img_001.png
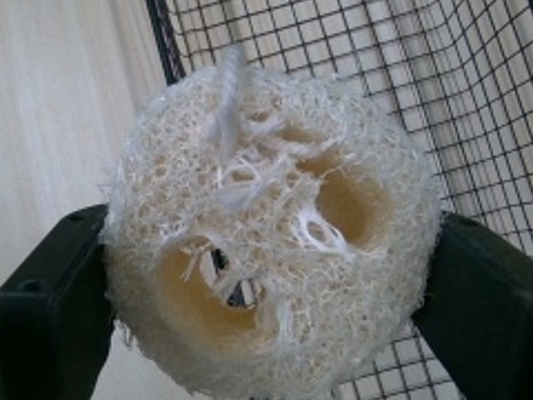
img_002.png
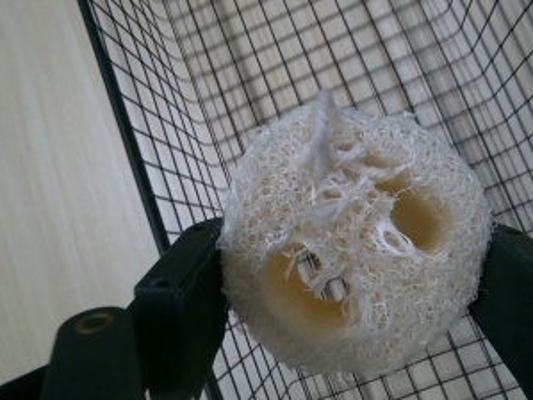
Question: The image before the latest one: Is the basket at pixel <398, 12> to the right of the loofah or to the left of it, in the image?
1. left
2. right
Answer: 2. right

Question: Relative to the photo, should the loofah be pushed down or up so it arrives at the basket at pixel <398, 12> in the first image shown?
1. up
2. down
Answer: 1. up

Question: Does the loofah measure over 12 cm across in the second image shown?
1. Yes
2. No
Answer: 2. No

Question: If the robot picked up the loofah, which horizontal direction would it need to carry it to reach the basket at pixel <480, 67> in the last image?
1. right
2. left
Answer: 1. right

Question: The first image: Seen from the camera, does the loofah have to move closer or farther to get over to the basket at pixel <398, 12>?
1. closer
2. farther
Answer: 2. farther

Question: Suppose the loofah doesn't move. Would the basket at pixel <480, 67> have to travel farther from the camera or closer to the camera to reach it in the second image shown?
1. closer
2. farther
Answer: 1. closer

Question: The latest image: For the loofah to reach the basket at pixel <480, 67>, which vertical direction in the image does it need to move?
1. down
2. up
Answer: 2. up

